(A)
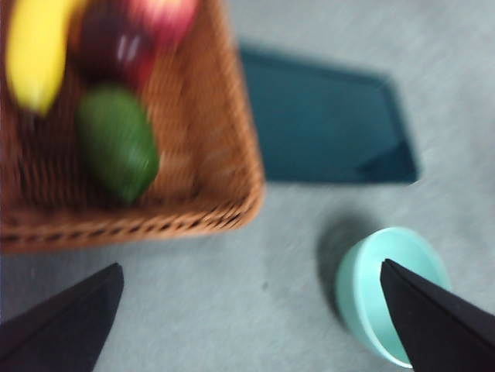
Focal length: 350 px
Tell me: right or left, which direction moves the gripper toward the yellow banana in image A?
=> left
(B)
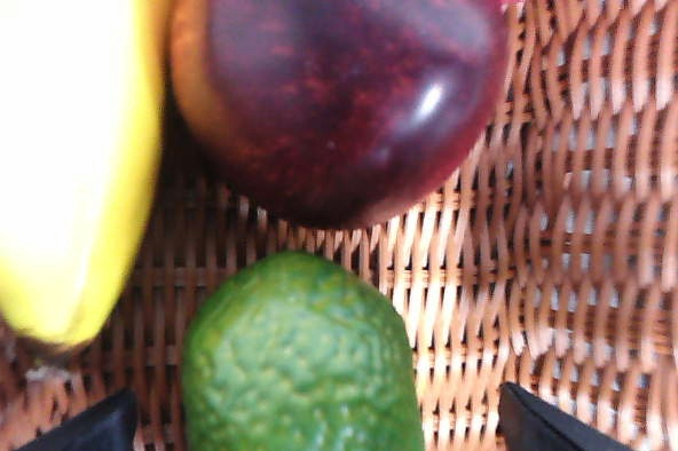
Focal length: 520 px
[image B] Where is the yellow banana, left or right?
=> left
